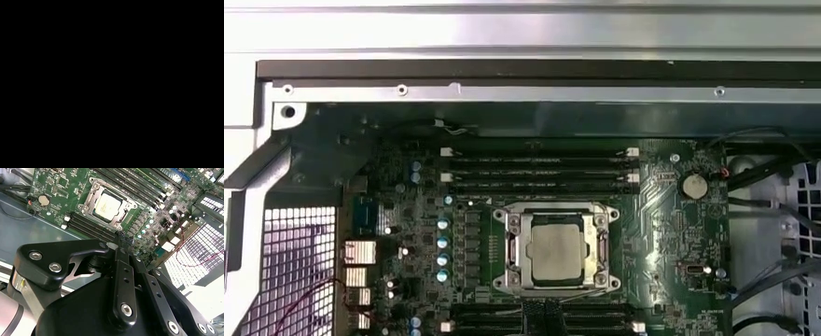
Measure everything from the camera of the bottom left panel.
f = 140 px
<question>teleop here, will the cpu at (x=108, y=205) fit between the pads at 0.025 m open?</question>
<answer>No.</answer>
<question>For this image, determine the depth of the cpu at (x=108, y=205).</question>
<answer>26.5 cm.</answer>
